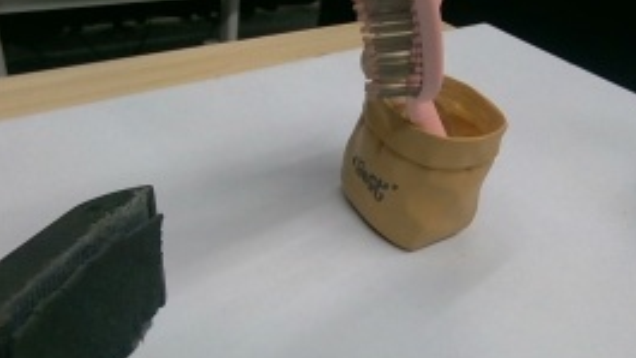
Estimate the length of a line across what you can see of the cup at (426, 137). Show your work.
Real size ≈ 10.2 cm
Endpoints: (387, 240), (449, 79)
Size in pixels = sqrt((449 - 387)^2 + (240 - 79)^2) = 173 px
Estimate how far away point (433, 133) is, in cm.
26.2
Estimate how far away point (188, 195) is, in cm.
29.6
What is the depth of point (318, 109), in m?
0.405
